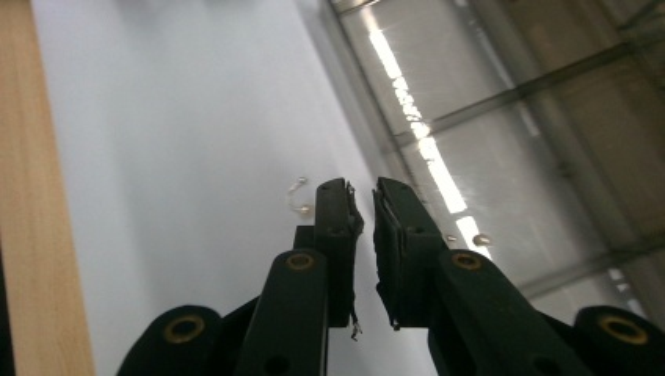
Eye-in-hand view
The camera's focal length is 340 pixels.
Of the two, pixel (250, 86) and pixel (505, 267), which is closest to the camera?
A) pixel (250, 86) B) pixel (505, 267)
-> B
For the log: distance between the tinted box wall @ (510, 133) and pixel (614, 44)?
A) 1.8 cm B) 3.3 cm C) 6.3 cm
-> C
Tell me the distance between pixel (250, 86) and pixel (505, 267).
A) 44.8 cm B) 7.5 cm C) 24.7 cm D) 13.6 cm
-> D
